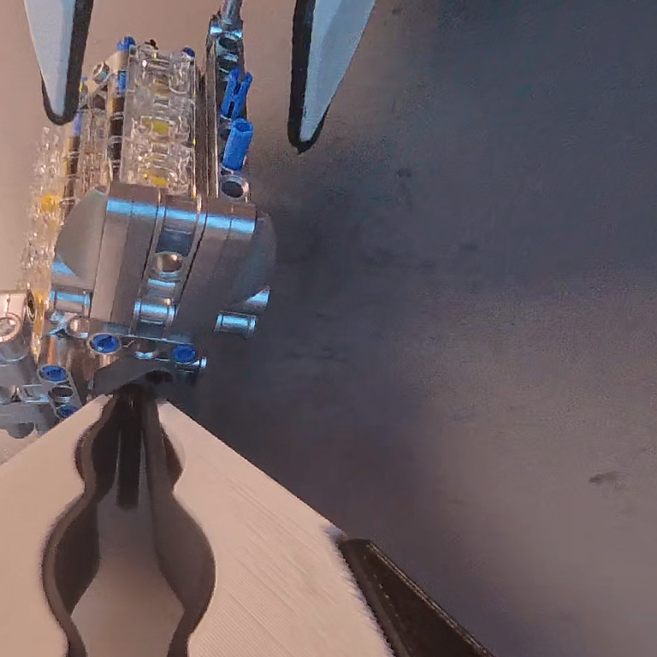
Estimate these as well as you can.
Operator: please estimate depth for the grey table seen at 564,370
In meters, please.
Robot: 0.189
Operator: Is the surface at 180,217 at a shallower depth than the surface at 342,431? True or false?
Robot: true
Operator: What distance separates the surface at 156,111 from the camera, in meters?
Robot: 0.164
